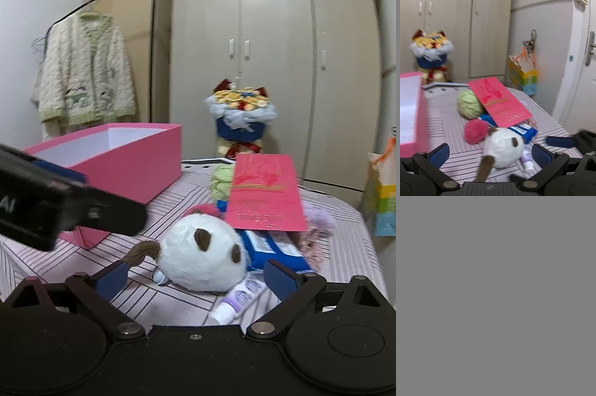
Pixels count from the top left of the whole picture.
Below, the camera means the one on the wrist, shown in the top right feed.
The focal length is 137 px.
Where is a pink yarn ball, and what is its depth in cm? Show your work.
Pixel: (476, 132)
Edges: (474, 144), (477, 119)
Apparent size = sqrt((477 - 474)**2 + (144 - 119)**2) = 25 px
Real size ~ 5.6 cm
Depth = focal length * real size / apparent size = 137 * 5.6 / 25 = 30.7 cm
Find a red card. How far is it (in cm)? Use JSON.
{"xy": [500, 102], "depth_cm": 31.9}
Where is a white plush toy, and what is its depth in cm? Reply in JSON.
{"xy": [504, 148], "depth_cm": 21.0}
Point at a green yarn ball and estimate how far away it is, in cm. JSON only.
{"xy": [468, 104], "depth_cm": 33.5}
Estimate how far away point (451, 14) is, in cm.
78.1
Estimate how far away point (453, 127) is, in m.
0.338
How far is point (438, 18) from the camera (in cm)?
76.0
